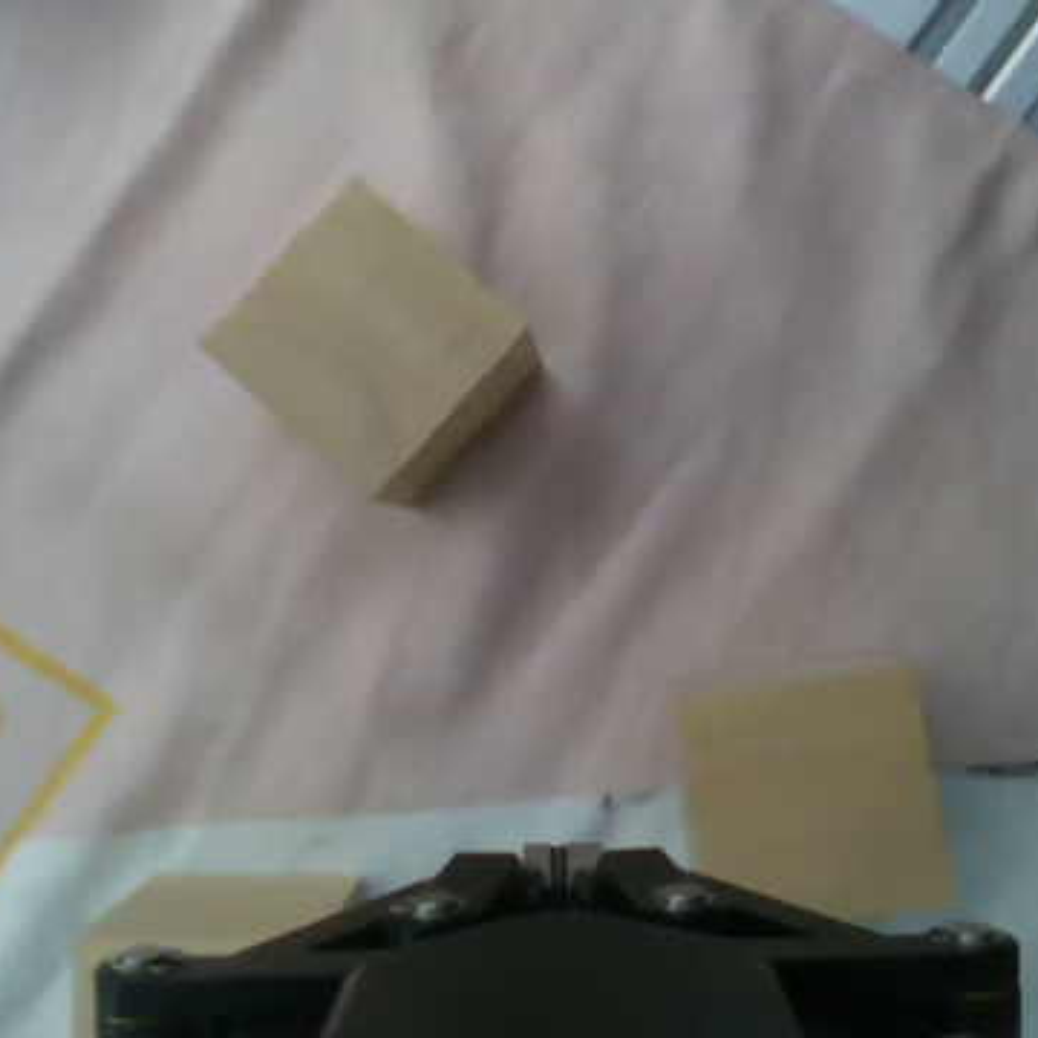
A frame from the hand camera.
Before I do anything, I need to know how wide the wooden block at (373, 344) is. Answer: 6.8 centimetres
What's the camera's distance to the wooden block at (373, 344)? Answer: 32.4 centimetres
